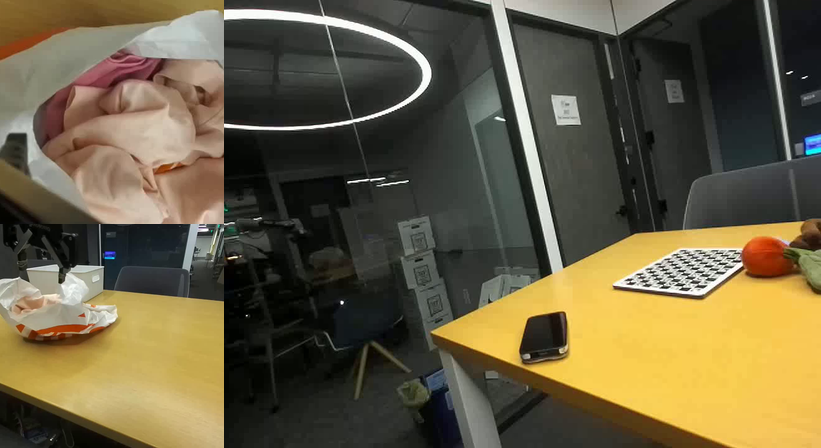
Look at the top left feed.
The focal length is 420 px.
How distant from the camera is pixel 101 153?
325 mm

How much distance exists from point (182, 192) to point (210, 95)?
9.1 centimetres

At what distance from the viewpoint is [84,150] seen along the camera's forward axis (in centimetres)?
33.3

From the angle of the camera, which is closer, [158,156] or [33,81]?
[33,81]

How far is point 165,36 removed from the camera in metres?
0.29

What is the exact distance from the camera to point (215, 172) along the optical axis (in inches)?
15.75

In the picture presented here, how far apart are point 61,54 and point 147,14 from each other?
0.512 ft

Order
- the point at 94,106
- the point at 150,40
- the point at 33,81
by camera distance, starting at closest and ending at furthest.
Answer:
the point at 33,81
the point at 150,40
the point at 94,106

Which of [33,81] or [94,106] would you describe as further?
[94,106]

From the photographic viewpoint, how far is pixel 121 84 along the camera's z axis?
0.34 m

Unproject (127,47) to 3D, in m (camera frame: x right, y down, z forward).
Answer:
(0.012, -0.050, 0.332)

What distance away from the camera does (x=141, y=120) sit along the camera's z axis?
336 millimetres

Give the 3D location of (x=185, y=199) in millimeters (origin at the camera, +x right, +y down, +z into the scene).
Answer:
(64, 78, 393)

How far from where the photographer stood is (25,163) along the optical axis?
135 millimetres

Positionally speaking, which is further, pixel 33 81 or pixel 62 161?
pixel 62 161

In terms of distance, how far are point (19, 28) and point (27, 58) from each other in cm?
10.1

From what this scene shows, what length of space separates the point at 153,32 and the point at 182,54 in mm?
47

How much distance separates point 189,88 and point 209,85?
0.02m

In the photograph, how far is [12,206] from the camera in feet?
0.33

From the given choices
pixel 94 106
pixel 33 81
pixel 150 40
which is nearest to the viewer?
pixel 33 81

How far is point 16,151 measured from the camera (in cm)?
13.8

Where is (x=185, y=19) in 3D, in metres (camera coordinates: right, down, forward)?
(0.045, -0.057, 0.267)

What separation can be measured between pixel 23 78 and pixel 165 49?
119 mm
